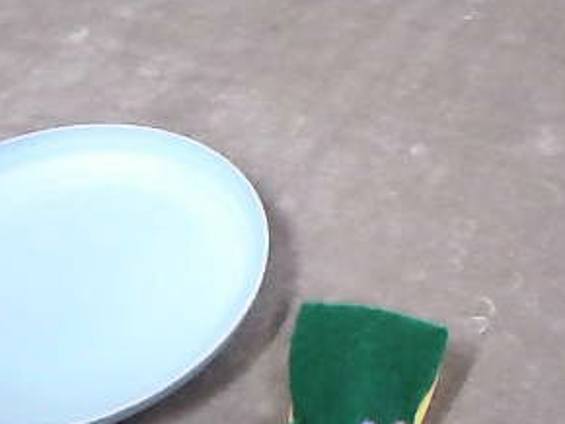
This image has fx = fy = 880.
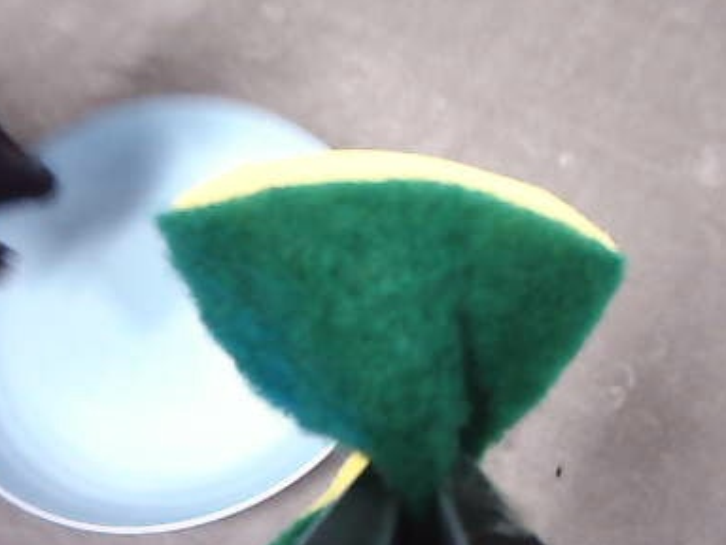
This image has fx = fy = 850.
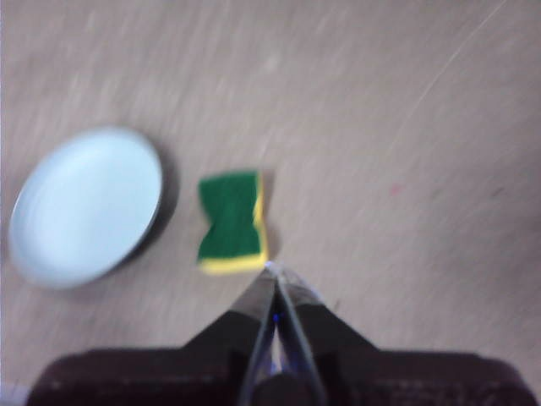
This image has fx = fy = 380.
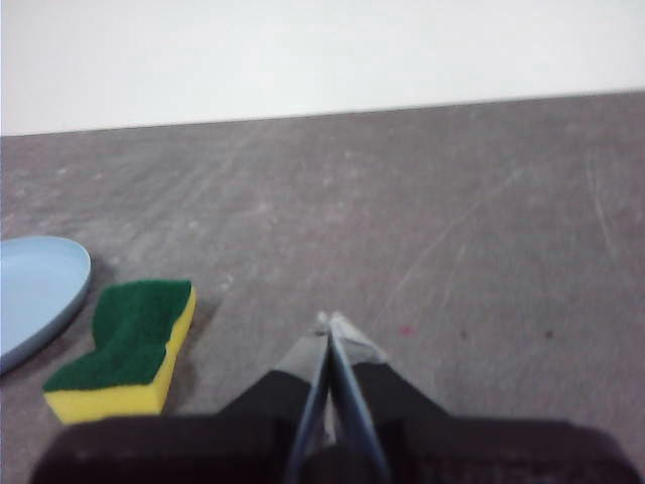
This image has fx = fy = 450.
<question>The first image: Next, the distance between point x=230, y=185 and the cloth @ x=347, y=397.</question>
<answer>Best guess: 6.1 inches.</answer>
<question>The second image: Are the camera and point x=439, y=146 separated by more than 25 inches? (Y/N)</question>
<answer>N</answer>
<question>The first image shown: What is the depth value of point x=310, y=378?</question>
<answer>I'd estimate 14.3 inches.</answer>
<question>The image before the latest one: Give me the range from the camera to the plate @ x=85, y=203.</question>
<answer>18.5 inches.</answer>
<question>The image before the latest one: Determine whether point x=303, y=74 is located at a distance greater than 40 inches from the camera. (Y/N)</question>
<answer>N</answer>
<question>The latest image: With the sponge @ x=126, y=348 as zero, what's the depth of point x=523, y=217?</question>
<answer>Close to 5.6 inches.</answer>
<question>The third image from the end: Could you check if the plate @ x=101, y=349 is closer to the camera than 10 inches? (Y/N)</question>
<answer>N</answer>
